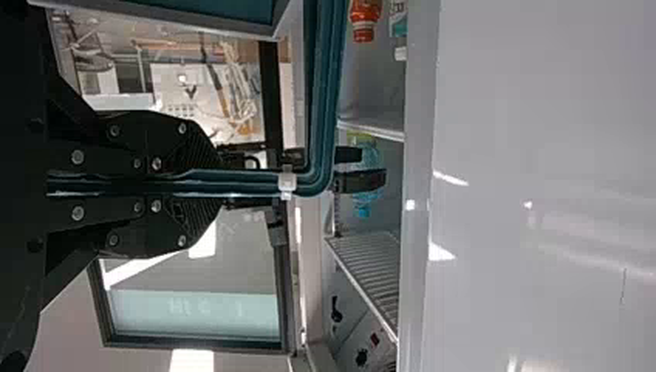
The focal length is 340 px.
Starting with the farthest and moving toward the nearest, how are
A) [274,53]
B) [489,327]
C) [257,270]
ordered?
[257,270], [274,53], [489,327]

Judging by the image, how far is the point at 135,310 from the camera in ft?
2.97

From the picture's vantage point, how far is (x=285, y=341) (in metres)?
0.87

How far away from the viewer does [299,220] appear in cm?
80.4

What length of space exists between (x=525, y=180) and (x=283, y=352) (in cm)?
79.4

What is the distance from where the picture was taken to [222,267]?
2.847ft

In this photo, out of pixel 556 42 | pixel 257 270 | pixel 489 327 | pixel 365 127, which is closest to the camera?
pixel 556 42

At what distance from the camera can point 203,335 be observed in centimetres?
91.1

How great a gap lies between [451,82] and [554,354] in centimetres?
31.5

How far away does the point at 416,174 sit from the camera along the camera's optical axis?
0.911ft

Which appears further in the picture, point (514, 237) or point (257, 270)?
point (257, 270)

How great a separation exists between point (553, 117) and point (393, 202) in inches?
22.55

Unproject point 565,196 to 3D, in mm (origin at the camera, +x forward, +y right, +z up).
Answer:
(305, 217, -11)

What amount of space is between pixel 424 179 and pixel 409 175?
0.02 metres

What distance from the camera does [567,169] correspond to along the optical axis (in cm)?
29.8

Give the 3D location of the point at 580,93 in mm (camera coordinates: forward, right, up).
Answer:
(282, 215, 77)

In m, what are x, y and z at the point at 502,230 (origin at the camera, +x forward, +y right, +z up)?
(0.295, 0.154, -0.040)

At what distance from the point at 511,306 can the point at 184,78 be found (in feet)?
2.68

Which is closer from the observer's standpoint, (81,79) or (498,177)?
(498,177)

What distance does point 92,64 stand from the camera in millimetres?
815

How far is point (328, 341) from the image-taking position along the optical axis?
0.87 meters

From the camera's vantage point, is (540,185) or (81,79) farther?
(81,79)
